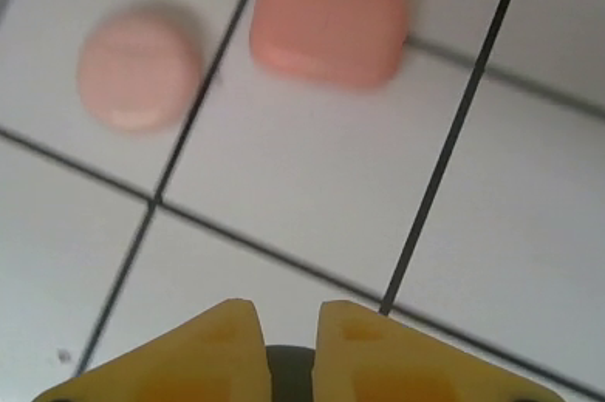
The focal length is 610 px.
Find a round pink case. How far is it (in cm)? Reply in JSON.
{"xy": [141, 65], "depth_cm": 23.7}
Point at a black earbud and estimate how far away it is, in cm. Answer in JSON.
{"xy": [293, 391], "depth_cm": 9.4}
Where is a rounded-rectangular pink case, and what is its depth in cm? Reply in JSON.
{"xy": [328, 27], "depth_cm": 23.2}
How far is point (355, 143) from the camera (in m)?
0.244
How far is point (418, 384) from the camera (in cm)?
7.0
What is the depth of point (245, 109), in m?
0.250
